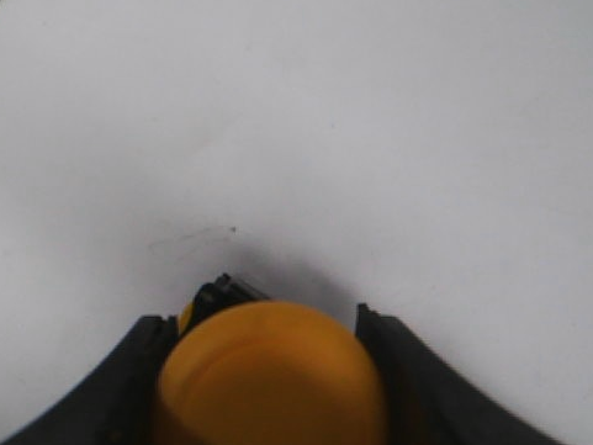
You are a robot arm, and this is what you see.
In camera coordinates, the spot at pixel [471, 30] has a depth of 18.2 cm.
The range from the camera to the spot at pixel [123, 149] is 17.1 cm.
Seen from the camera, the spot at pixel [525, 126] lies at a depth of 18.2 cm.
